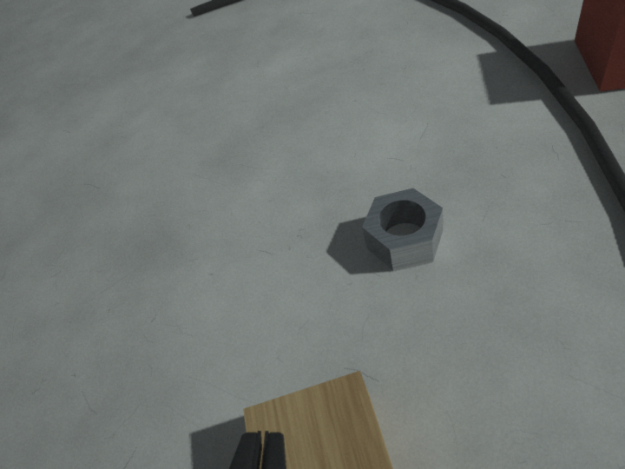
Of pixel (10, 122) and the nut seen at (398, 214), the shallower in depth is the nut seen at (398, 214).
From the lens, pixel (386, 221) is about 0.18m away.
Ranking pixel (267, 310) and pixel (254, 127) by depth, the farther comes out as pixel (254, 127).
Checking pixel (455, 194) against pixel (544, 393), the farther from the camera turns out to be pixel (455, 194).
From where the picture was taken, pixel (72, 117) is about 0.29m away.
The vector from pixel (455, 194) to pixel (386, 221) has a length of 0.03m.
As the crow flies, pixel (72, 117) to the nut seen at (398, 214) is 0.23m.
